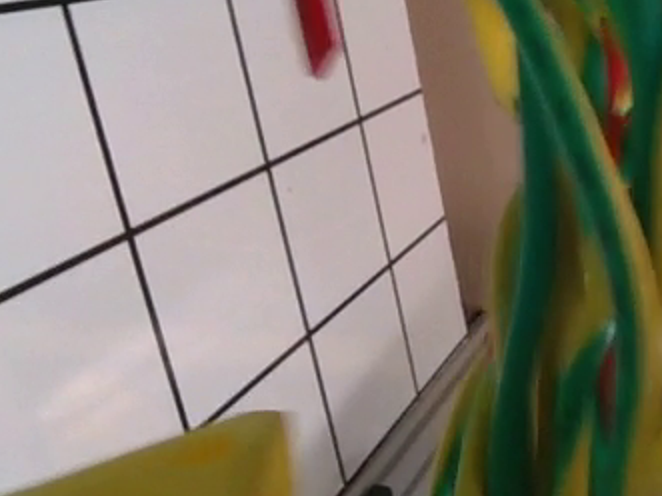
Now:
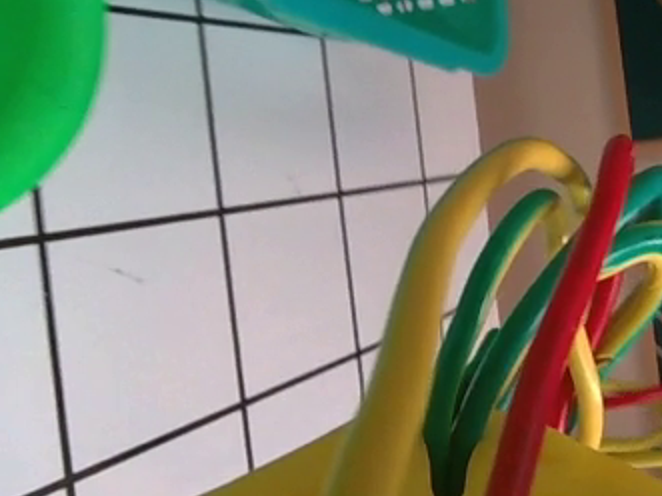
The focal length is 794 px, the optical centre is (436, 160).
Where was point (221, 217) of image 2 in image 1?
[63, 6]
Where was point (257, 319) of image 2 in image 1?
[132, 132]
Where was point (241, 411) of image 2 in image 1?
[127, 243]
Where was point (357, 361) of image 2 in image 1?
[267, 174]
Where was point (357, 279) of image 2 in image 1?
[256, 79]
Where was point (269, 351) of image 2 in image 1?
[153, 169]
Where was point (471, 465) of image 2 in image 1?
on the gripper
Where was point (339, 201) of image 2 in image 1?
out of view
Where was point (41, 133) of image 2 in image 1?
out of view
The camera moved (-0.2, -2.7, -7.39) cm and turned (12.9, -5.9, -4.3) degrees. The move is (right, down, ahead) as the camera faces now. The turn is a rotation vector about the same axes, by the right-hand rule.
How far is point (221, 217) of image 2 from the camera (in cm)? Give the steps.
Same point in image 1: (63, 6)
Lens distortion: small
Corrected for the turn = (63, 6) rotated by (-12.9, 5.9, 4.3) degrees = (170, 166)
Disparity in x = 170 - 221 = -51 px
Pixels from centre = 170 - 436 = -266 px
Depth = (focal length * move right - pixels from centre * move ahead) / disparity = (794 * (-0.2) - (-266) * (-7.39)) / (-51) = (-158.8 - 1965.74) / (-51) = -2124.54 / (-51) = 41.7 cm
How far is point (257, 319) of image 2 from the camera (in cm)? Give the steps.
Same point in image 1: (132, 132)
Lens distortion: small
Corrected for the turn = (132, 132) rotated by (-12.9, 5.9, 4.3) degrees = (215, 291)
Disparity in x = 215 - 257 = -42 px
Pixels from centre = 215 - 436 = -221 px
Depth = (focal length * move right - pixels from centre * move ahead) / disparity = (794 * (-0.2) - (-221) * (-7.39)) / (-42) = (-158.8 - 1633.19) / (-42) = -1791.99 / (-42) = 42.7 cm
